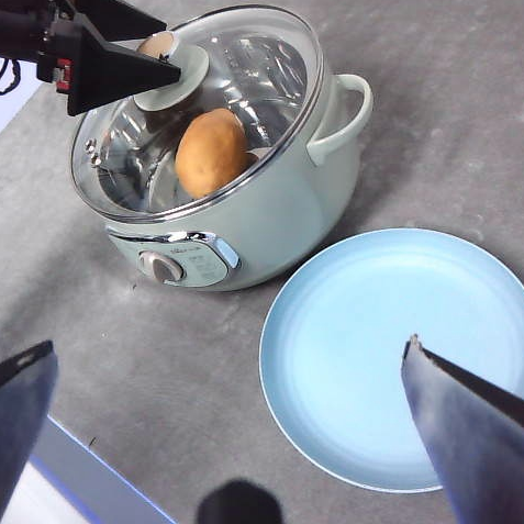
In this image, is the steamer narrower than 0.4 m? Return a boolean.
true
How far off is the potato from whoever took this picture?
The camera's distance to the potato comes out to 0.435 m.
What is the true 3D distance from the potato at x=211, y=152 to the steamer at x=234, y=240?
Taking depth into account, the potato and the steamer are 0.094 m apart.
